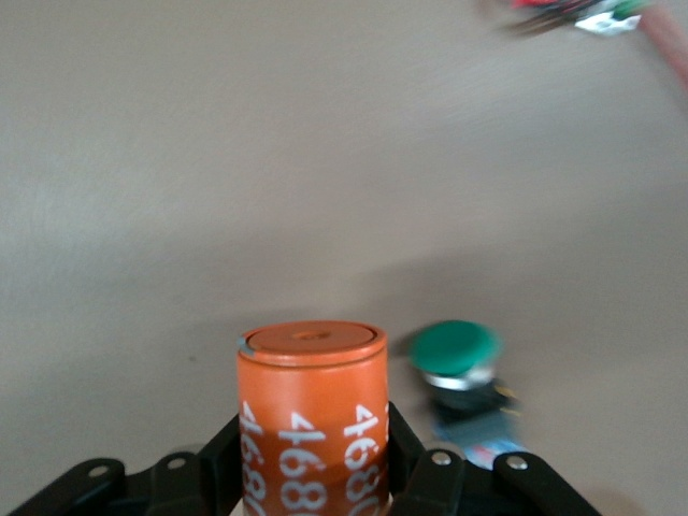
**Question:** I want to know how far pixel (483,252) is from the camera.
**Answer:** From the viewpoint of this photo, pixel (483,252) is 20.5 cm away.

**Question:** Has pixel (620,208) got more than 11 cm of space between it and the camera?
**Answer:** yes

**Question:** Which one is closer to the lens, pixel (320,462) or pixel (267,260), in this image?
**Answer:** Comparing how far pixel (320,462) and pixel (267,260) are from the camera, the nearer is pixel (320,462).

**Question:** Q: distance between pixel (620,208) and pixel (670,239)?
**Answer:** Pixel (620,208) and pixel (670,239) are 3.2 cm apart.

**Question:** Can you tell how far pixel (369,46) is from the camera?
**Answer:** The depth of pixel (369,46) is 18.2 cm.

